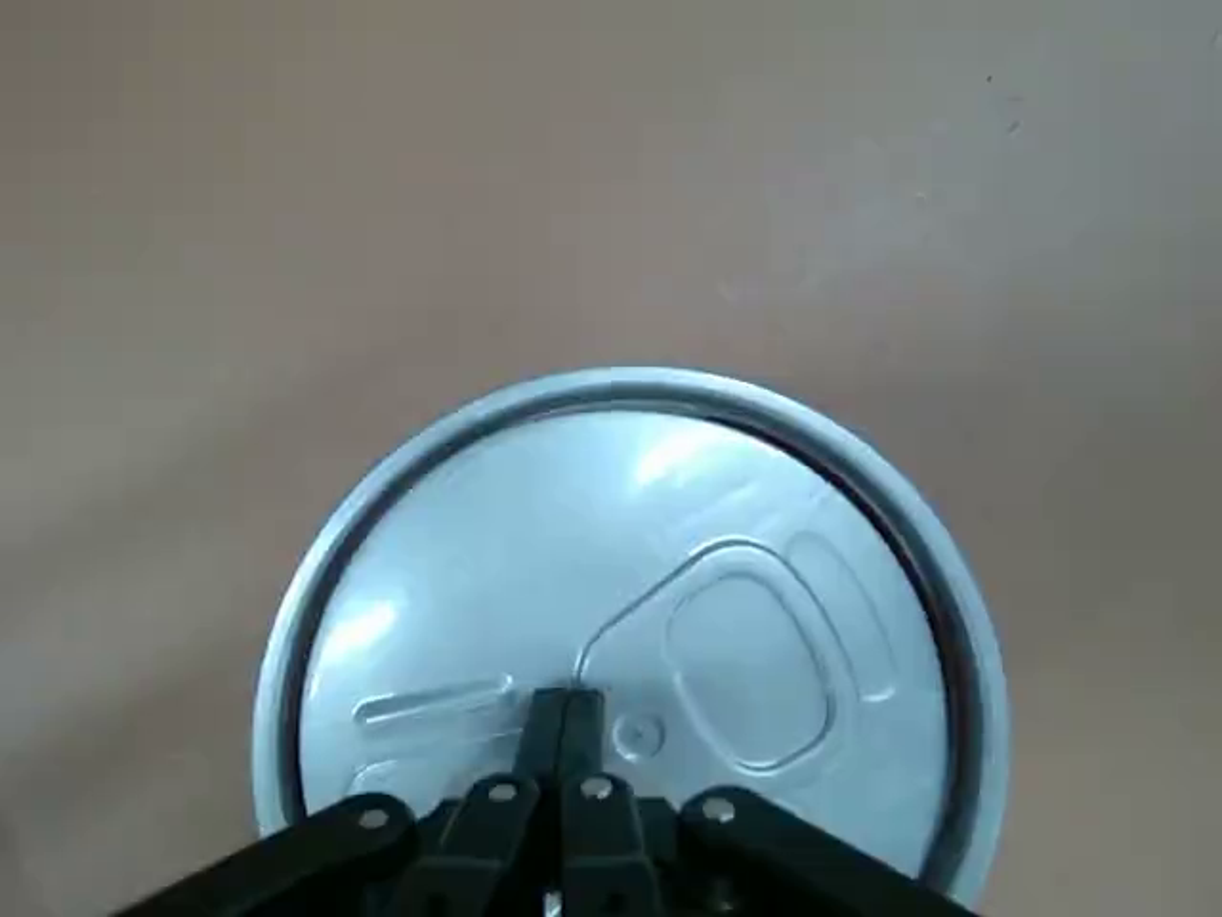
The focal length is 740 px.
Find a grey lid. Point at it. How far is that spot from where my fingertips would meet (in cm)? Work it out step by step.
Where the fingertips would meet: at (573, 721), depth ≈ 15.6 cm
Grey lid: at (625, 545), depth ≈ 16.4 cm
Forward = object depth - fingertip depth = 16.4 - 15.6 = 0.8 cm
Right of the fingertips ≈ 1.1 cm
Down from the fingertips ≈ -3.6 cm
Distance = sqrt(forward^2 + right^2 + down^2) = sqrt(0.8^2 + 1.1^2 + (-3.6)^2) = 3.8 cm
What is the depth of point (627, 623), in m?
0.163
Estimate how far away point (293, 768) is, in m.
0.159
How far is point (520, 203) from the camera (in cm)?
36.4
